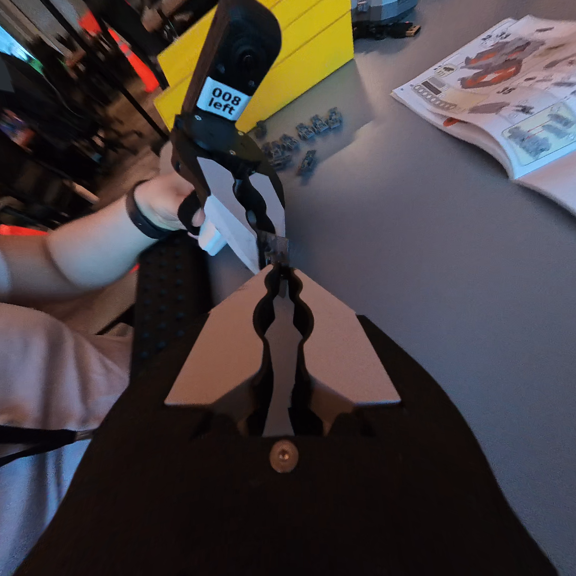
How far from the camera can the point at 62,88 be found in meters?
2.409

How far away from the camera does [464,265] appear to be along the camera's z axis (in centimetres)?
16.8

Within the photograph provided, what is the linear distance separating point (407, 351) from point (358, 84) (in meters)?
0.343

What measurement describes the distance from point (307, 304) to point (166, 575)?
0.078 meters

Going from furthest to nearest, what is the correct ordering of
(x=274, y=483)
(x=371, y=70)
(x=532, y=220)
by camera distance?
(x=371, y=70) > (x=532, y=220) > (x=274, y=483)

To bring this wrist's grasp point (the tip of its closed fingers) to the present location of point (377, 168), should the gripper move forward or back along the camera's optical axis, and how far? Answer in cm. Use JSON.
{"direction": "forward", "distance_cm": 8.7}

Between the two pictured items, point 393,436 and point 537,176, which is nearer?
point 393,436

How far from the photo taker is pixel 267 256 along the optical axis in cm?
16.5

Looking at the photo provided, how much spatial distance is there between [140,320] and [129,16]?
1.873 m

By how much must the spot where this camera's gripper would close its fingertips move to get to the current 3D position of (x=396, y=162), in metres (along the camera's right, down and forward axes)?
(0.106, -0.108, 0.080)

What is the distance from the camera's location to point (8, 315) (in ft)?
0.821

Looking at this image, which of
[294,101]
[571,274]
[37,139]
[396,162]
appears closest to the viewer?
[571,274]

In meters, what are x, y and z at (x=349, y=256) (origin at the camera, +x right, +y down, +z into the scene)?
(0.053, -0.027, 0.211)

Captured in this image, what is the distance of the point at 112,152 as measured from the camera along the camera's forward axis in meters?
3.220

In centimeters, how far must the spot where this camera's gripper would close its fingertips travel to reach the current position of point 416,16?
42.7

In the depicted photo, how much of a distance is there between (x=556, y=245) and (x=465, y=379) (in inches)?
4.04

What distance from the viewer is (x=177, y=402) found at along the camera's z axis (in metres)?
0.065

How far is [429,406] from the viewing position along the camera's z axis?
63 mm

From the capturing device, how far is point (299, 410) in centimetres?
17.2

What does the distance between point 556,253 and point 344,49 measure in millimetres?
370

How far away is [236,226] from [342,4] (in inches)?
13.57

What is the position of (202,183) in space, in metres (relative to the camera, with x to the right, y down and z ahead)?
(-0.060, -0.074, 0.171)

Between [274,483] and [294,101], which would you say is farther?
[294,101]

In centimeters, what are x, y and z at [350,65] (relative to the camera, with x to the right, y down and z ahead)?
(8.9, -31.3, 34.1)

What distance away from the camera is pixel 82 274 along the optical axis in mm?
342

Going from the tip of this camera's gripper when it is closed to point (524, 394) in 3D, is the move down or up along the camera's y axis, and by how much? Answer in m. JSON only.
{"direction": "down", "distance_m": 0.070}

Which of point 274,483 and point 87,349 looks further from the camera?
point 87,349
